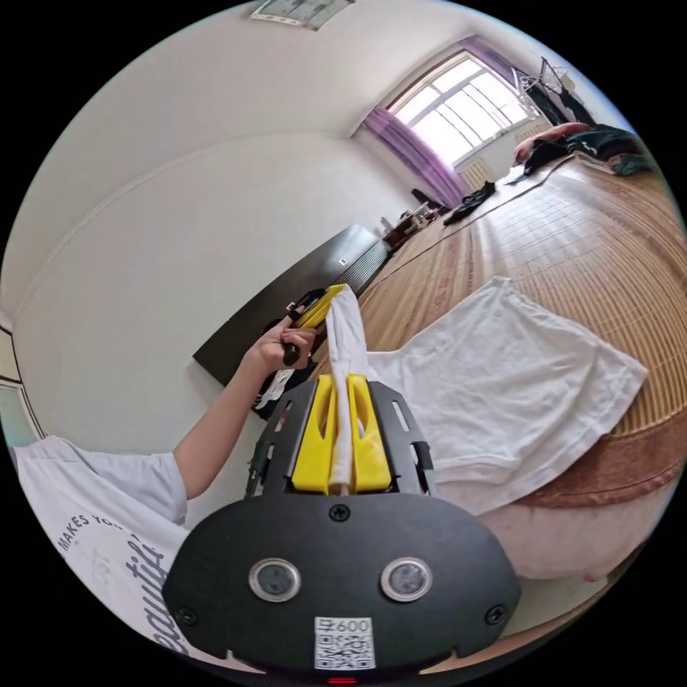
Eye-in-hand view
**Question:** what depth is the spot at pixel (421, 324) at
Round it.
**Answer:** ~0.6 meters

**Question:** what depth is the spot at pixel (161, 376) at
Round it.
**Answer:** ~1.2 meters

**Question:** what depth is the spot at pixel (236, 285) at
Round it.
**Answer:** ~1.7 meters

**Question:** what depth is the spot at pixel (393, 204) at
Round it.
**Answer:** ~3.2 meters

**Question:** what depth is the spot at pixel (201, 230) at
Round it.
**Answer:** ~1.5 meters

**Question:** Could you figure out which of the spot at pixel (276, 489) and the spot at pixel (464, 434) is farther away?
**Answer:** The spot at pixel (464, 434)

